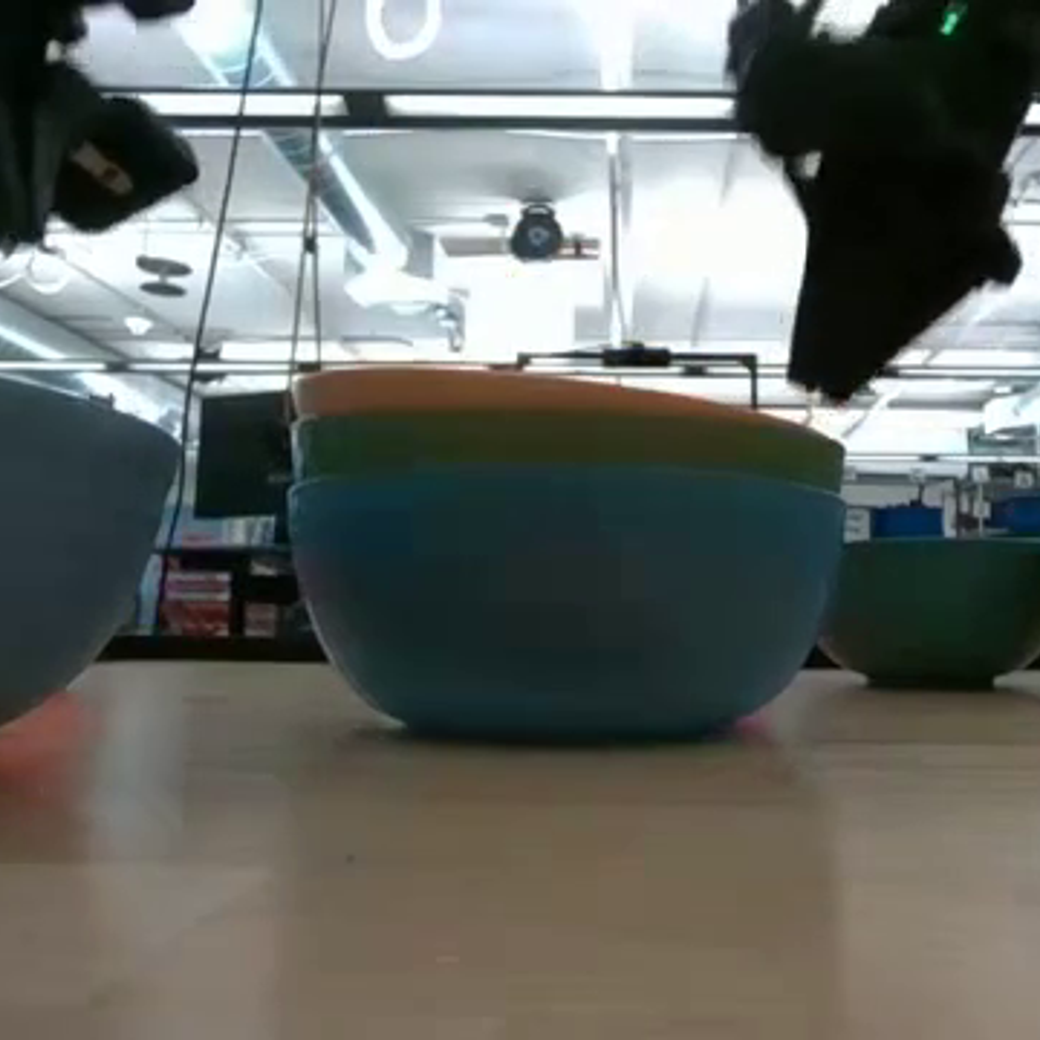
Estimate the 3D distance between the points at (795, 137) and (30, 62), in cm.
29.3
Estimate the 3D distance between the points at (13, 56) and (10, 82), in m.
0.011
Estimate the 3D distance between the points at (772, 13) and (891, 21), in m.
0.043
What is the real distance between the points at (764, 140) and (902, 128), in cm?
14.2
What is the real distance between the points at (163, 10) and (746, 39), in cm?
22.5
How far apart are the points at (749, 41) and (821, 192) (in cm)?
6.6
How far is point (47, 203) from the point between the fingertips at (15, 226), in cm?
1.7
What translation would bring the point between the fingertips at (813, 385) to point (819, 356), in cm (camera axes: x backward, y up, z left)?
2.3, 0.7, 0.2
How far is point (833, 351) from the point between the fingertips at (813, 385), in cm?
2.9
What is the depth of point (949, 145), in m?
0.296
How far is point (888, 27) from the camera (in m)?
0.342
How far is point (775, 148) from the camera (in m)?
0.410
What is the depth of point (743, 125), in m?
0.387
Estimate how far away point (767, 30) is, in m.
0.346
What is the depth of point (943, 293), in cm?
37.2
